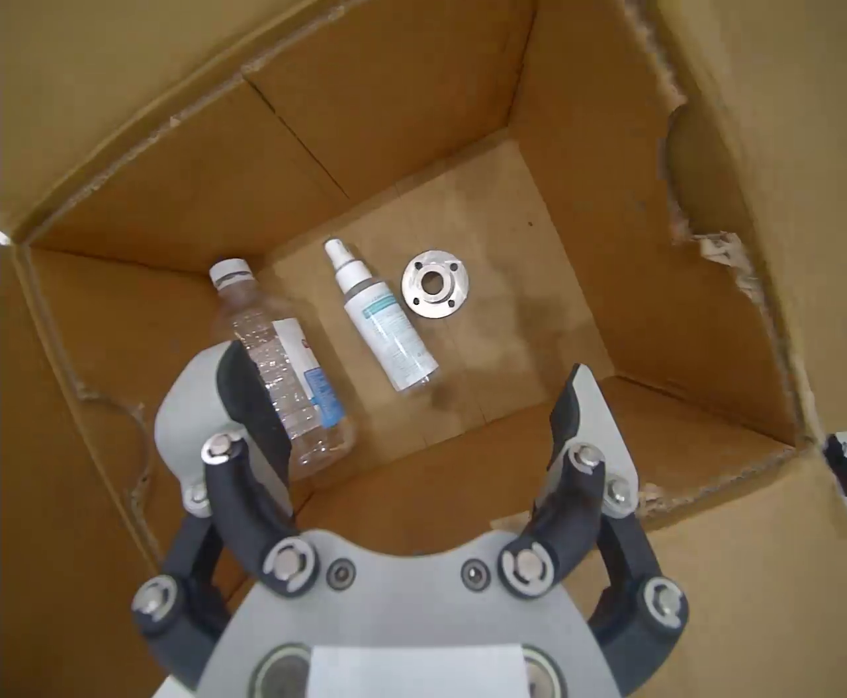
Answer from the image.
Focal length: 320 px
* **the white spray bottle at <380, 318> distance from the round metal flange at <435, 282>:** 6.1 centimeters.
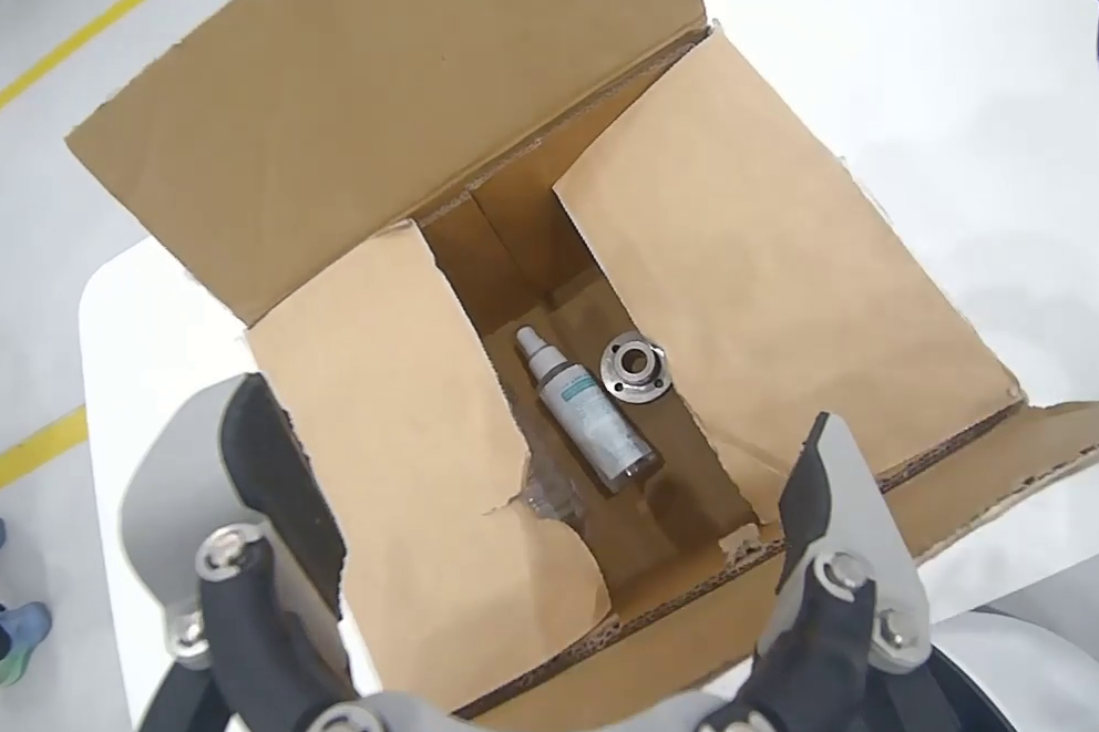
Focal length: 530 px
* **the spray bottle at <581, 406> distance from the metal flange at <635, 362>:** 5.7 centimeters.
